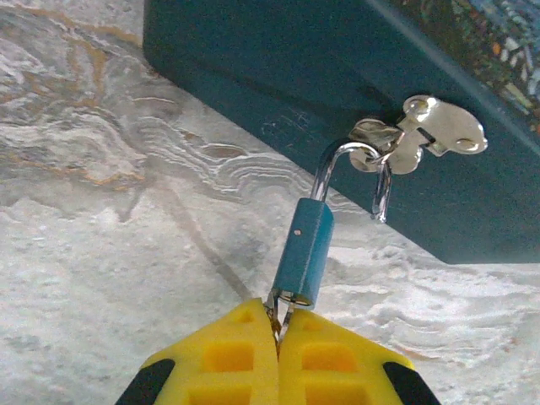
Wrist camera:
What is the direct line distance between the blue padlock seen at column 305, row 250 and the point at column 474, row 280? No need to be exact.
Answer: 0.12 m
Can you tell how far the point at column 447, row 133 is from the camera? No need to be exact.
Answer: 0.08 m
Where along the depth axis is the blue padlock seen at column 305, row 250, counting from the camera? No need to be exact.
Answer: 0.08 m
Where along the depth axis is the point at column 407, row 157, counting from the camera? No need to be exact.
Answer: 0.09 m
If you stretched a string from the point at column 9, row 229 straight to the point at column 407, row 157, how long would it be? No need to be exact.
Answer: 0.12 m
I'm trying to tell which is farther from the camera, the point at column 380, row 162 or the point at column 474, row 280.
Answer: The point at column 474, row 280
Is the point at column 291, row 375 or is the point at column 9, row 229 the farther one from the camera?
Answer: The point at column 9, row 229
